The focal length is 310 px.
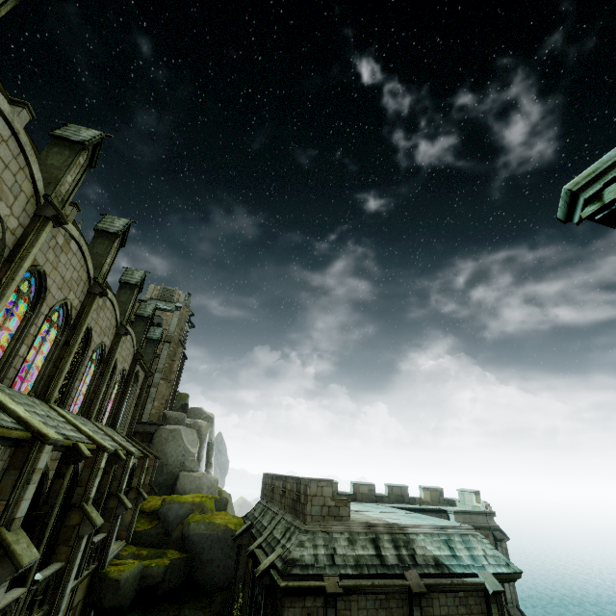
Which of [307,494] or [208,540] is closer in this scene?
[307,494]

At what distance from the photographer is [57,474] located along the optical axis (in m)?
10.9

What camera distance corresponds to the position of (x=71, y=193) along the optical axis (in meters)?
13.1

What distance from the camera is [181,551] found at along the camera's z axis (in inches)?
872

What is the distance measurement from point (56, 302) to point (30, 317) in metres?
1.67

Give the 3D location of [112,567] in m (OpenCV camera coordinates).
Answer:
(-10.91, 14.45, 17.16)

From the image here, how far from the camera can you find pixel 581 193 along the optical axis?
377 cm

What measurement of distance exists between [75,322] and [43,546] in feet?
31.5

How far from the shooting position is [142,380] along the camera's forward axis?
31.8m

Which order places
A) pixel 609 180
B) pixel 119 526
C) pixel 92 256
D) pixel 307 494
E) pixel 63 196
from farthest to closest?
pixel 119 526
pixel 92 256
pixel 307 494
pixel 63 196
pixel 609 180

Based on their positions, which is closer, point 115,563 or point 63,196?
point 63,196

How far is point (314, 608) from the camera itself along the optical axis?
12.1 meters

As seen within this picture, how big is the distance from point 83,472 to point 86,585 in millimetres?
7567

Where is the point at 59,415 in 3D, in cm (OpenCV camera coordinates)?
(-1111, 479, 1376)

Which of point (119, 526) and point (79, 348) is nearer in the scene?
point (79, 348)

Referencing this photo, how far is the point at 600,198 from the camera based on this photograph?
372 centimetres

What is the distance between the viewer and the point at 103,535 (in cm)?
1644

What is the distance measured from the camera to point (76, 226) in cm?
2016

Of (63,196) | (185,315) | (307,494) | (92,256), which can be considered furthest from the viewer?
(185,315)

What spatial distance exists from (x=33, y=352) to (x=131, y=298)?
1310cm

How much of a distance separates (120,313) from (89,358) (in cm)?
461

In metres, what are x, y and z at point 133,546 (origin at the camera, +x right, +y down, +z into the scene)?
(-12.24, 16.69, 21.58)

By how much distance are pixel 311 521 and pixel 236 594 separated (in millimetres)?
10107
